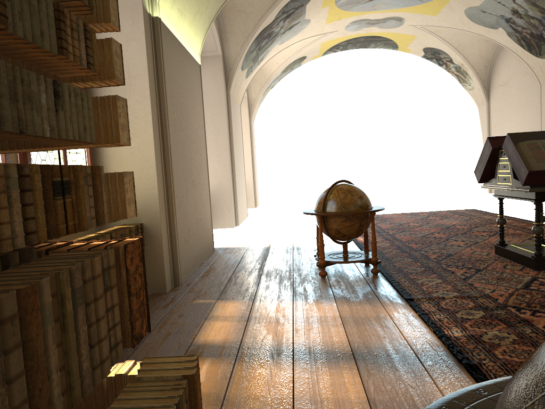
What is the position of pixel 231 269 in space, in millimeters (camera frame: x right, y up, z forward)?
(-704, -964, 8155)

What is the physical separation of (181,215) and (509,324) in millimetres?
4909

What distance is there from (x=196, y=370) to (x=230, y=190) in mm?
12075

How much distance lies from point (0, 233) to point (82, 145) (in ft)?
3.80

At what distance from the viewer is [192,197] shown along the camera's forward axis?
849 cm

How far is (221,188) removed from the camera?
14534 mm

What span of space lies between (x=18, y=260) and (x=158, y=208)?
4344mm

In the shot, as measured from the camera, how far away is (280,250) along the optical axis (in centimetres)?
991

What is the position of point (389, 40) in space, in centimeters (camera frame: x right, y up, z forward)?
(547, 807, 2201)

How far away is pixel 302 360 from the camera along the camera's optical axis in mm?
4058

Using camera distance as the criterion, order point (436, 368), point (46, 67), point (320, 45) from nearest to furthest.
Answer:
point (46, 67) < point (436, 368) < point (320, 45)

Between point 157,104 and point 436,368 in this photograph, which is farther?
point 157,104

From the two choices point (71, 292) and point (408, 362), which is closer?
point (71, 292)

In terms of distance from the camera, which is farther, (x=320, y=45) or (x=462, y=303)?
(x=320, y=45)

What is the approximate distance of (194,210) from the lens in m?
8.56

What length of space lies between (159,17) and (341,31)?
14588 millimetres

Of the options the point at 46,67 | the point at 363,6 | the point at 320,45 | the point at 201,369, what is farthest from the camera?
the point at 320,45

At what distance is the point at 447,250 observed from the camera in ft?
28.2

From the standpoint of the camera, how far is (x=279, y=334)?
4.75 metres

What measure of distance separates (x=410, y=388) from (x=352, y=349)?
2.83 feet

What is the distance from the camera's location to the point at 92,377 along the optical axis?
2.16m

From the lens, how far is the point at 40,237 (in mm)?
1774

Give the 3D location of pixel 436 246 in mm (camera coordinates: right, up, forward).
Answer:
(3116, -626, 8985)
